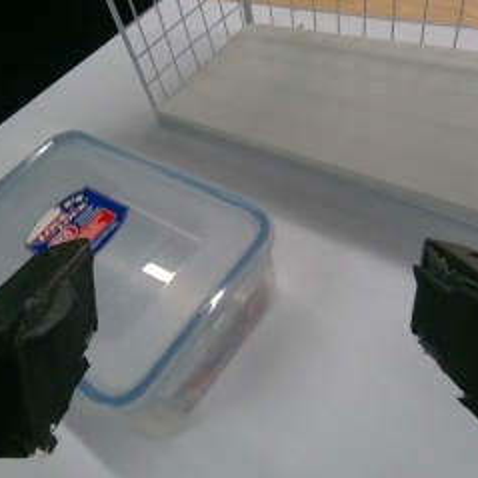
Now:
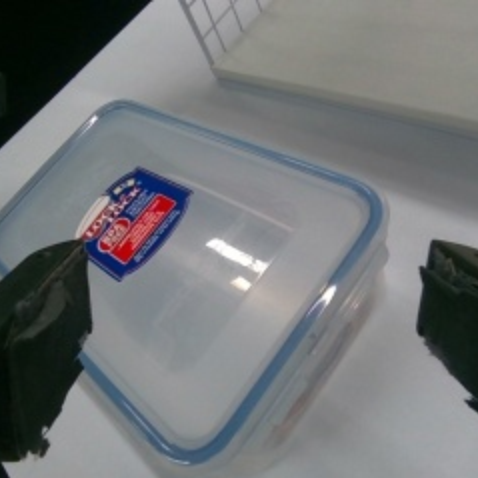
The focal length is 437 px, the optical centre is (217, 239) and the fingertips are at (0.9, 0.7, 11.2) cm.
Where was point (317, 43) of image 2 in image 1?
[241, 99]
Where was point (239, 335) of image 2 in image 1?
[156, 317]
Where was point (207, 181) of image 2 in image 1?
[140, 201]
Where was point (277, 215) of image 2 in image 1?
[191, 229]
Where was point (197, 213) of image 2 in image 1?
[130, 225]
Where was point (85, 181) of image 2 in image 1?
[39, 194]
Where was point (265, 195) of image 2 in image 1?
[184, 215]
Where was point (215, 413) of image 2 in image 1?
[135, 372]
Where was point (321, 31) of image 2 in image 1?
[245, 90]
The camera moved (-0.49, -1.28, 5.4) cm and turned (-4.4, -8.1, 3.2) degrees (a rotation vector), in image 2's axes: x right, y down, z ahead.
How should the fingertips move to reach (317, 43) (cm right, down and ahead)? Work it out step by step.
Match in image 1: (241, 99)
Lens distortion: small
With the camera's turn undone = (241, 99) rotated by (4.4, 8.1, -3.2) degrees = (296, 55)
Disparity in x = 296 - 317 = -21 px
Pixels from centre = 296 - 217 = 79 px
Depth = (focal length * move right - pixels from centre * move ahead) / disparity = (437 * (-0.49) - 79 * 5.4) / (-21) = (-214.13 - 426.6) / (-21) = -640.73 / (-21) = 30.5 cm
Right of the camera = (x - centre x) * depth / focal length = (317 - 217) * 30.5 / 437 = 7.0 cm
Down from the camera = (y - centre y) * depth / focal length = (43 - 239) * 30.5 / 437 = -13.7 cm
From the fingertips = (right, down, depth) - fingertips = (7.0, -13.7, 30.5) - (0.9, 0.7, 11.2) = (6.1, -14.4, 19.3) cm
Is that point where the fingertips would close? no
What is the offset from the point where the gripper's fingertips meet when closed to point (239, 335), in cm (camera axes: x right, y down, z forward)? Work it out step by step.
Match in image 1: (156, 317)
Lens distortion: small
With the camera's turn undone = (156, 317) rotated by (4.4, 8.1, -3.2) degrees = (222, 284)
Disparity in y = 284 - 335 = -51 px
Pixels from centre = 284 - 239 = 45 px
Depth = (focal length * move down - pixels from centre * move ahead) / disparity = (437 * (-1.28) - 45 * 5.4) / (-51) = (-559.36 - 243) / (-51) = -802.36 / (-51) = 15.7 cm
Right of the camera = (x - centre x) * depth / focal length = (239 - 217) * 15.7 / 437 = 0.8 cm
Down from the camera = (y - centre y) * depth / focal length = (335 - 239) * 15.7 / 437 = 3.4 cm
From the fingertips = (right, down, depth) - fingertips = (0.8, 3.4, 15.7) - (0.9, 0.7, 11.2) = (-0.1, 2.7, 4.5) cm
Is that point where the fingertips would close? no
